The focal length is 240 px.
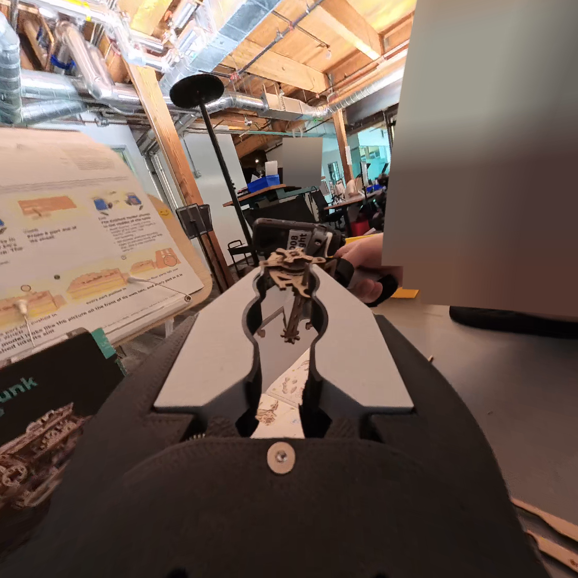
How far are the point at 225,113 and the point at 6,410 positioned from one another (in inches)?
236.34

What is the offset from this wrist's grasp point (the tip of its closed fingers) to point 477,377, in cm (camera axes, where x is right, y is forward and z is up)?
(22.0, 12.9, -11.7)

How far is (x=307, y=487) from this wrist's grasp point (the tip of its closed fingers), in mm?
119

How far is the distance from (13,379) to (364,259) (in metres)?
0.369

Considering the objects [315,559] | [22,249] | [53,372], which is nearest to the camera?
[315,559]

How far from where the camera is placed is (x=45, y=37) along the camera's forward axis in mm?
2380

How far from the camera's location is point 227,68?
12.556 ft

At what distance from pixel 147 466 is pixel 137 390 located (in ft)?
0.080

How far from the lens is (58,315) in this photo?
0.320 metres

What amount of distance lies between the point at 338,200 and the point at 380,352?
487.9cm

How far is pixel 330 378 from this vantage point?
7.0 cm

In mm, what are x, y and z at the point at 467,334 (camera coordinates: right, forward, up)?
(260, 353, -67)

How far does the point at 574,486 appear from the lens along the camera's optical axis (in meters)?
0.176

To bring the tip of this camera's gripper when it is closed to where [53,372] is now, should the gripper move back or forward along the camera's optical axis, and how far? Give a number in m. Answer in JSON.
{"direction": "forward", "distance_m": 0.100}

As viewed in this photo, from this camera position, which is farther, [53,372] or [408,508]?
[53,372]

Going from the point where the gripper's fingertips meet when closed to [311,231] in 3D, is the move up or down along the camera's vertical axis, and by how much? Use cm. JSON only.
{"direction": "up", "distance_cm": 6.3}

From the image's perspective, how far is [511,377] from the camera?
0.270 meters

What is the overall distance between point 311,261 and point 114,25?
3362 mm

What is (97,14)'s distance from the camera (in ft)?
6.628

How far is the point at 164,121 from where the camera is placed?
2671 mm

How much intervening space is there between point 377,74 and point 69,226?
254.20 inches

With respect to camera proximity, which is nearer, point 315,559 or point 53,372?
point 315,559

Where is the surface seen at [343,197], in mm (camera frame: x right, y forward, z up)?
(1042, 4678, 1757)

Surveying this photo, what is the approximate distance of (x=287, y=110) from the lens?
4.737m

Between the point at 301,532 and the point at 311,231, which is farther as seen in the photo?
the point at 311,231

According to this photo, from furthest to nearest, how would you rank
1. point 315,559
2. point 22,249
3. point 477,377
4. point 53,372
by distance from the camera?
1. point 22,249
2. point 477,377
3. point 53,372
4. point 315,559

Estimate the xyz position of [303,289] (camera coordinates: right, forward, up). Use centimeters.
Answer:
(1.0, 16.7, 0.0)
